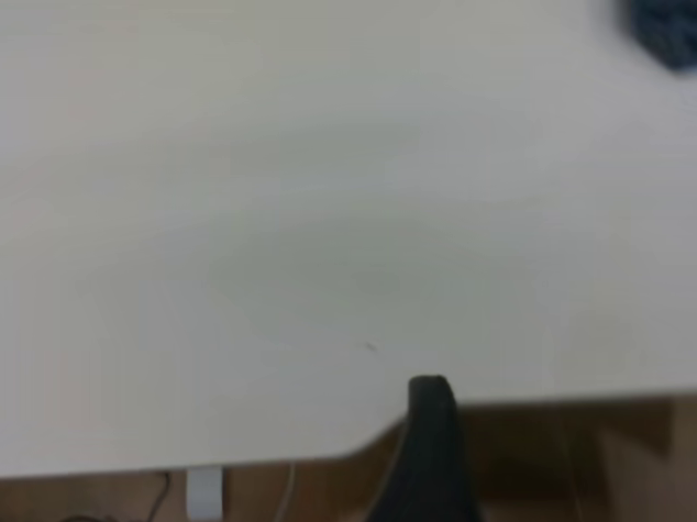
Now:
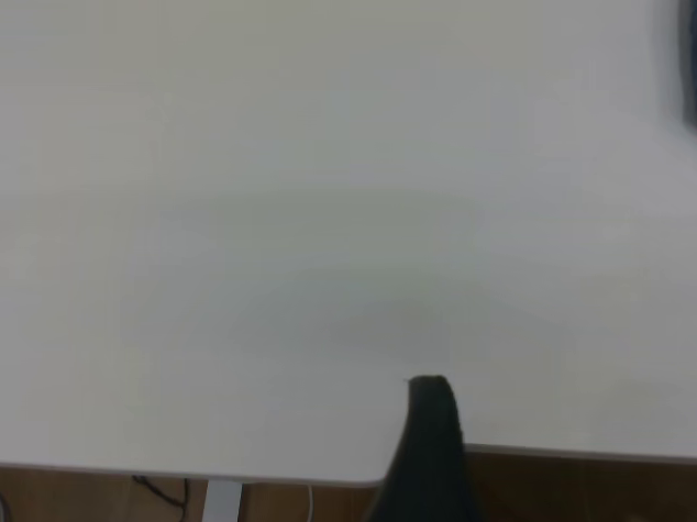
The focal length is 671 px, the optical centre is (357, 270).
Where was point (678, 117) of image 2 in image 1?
[609, 41]
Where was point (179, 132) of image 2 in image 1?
[86, 104]
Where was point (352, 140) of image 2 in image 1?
[276, 96]
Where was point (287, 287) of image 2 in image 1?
[225, 262]
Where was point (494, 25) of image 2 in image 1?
out of view
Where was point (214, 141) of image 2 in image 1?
[126, 110]
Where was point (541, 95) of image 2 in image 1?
[469, 29]
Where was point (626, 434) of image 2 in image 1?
[580, 375]
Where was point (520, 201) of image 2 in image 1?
[457, 146]
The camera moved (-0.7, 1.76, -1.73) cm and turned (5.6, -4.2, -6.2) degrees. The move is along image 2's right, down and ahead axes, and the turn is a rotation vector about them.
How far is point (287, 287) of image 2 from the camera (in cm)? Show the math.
Match in image 1: (225, 262)
Lens distortion: small
Without the rotation = (225, 262) rotated by (-5.6, 4.2, 6.2) degrees = (273, 316)
Parallax in y = 316 − 287 = 29 px
Pixels from centre = 316 − 270 = 46 px
Depth = (focal length × move down − pixels from centre × move ahead) / parallax = (671 × 1.76 − 46 × (-1.73)) / 29 = (1180.96 − (-79.58)) / 29 = 1260.54 / 29 = 43.5 cm
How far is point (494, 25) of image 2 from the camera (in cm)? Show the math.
Match in image 1: out of view, so can't triangulate
Depth ≈ 49.6 cm
